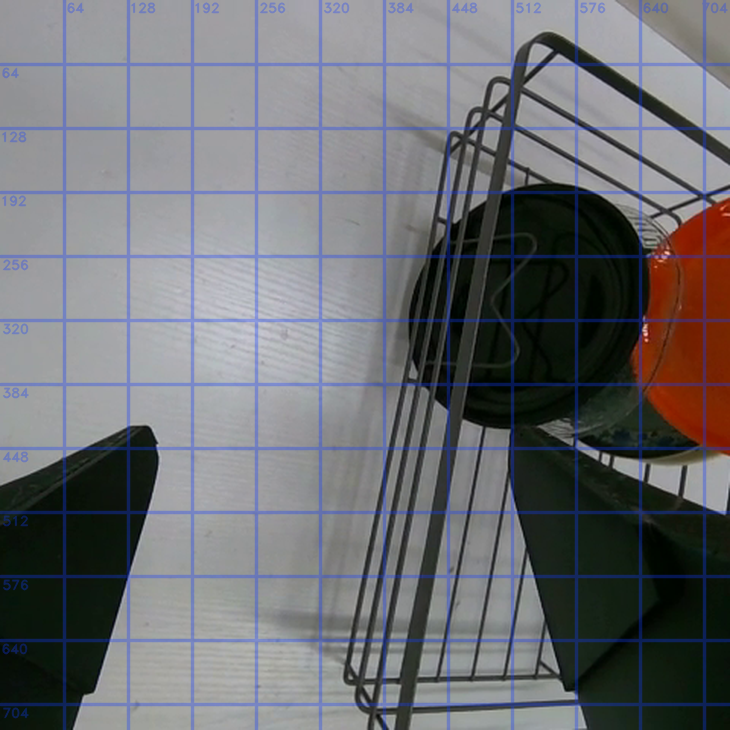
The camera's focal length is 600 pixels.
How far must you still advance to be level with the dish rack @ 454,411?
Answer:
The dish rack @ 454,411 is 93 mm ahead.
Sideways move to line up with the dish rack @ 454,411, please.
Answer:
Maybe 58 mm to the right.
